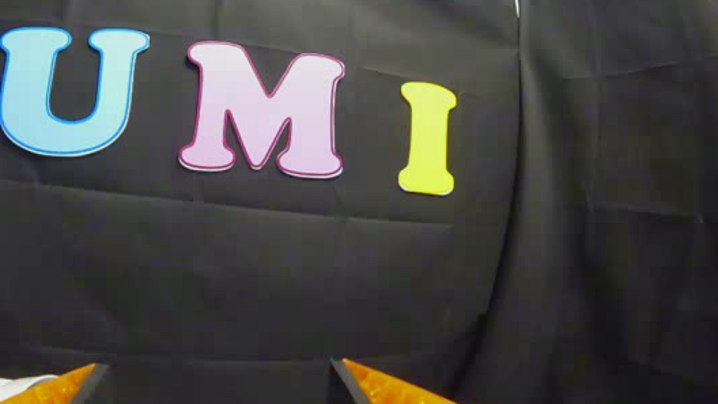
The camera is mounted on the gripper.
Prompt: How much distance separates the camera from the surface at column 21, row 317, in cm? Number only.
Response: 67.4

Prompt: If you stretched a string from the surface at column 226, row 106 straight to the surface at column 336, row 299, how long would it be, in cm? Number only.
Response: 55.2

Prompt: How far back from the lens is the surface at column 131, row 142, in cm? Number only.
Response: 78.8

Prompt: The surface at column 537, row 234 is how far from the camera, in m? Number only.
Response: 1.232

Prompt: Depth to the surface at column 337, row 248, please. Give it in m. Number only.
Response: 1.003

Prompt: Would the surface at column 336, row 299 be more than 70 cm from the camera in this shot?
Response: Yep.

